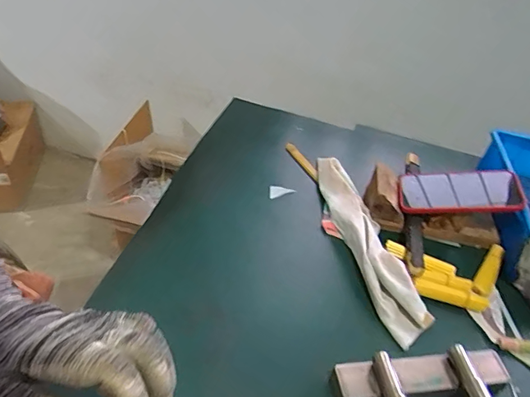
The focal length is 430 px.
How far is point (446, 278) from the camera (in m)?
0.59
